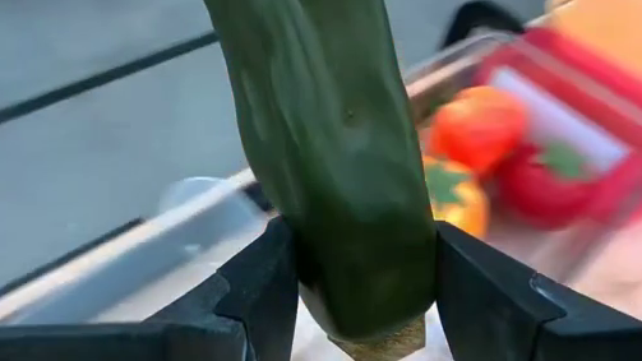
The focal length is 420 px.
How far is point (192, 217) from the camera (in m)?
0.26
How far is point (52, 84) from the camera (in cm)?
157.7
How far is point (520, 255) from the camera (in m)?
0.32
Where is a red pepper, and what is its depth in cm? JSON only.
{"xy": [545, 180], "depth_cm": 28.6}
